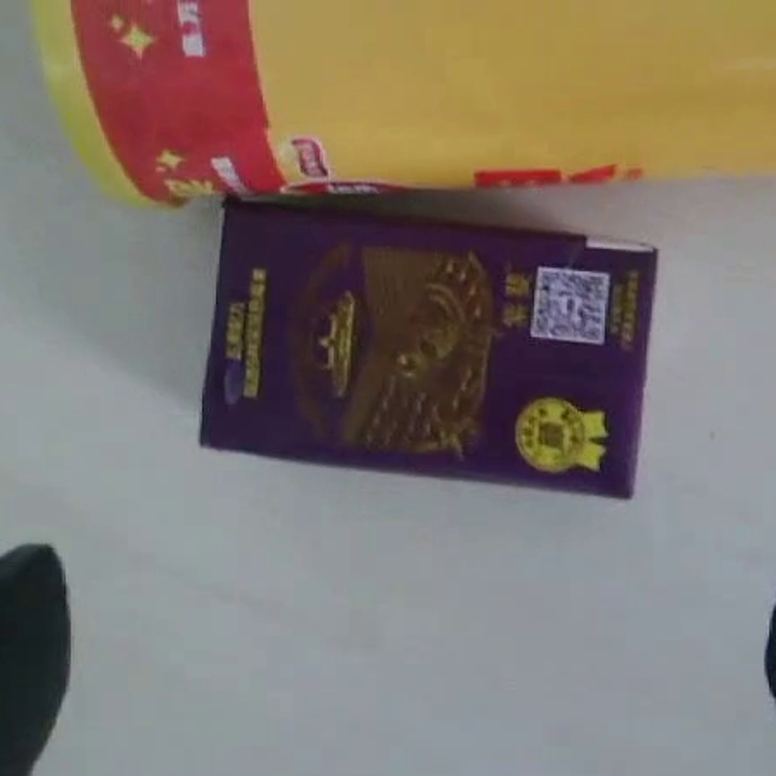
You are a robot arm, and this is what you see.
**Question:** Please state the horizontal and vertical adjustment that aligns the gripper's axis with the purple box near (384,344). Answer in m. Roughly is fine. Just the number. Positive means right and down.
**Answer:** (-0.01, -0.02)

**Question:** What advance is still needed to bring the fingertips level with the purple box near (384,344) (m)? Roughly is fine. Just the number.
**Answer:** 0.05

